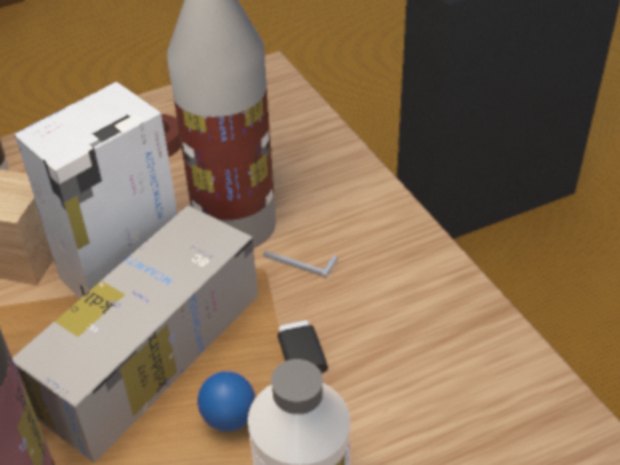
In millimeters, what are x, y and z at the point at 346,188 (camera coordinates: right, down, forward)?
(34, -42, 832)

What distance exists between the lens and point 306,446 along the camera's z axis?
0.52 metres

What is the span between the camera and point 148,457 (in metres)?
0.62

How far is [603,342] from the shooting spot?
1712 millimetres

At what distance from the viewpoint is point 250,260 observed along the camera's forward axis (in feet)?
2.29

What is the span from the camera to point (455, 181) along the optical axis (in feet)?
5.88

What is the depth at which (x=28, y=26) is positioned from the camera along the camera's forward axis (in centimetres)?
263.8

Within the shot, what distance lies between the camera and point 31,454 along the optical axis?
1.738 ft

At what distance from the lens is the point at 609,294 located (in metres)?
1.80

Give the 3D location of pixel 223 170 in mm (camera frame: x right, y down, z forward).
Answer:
(-71, -50, 707)

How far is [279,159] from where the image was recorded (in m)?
0.87

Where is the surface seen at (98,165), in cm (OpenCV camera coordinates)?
(-15.8, -5.0, 63.7)
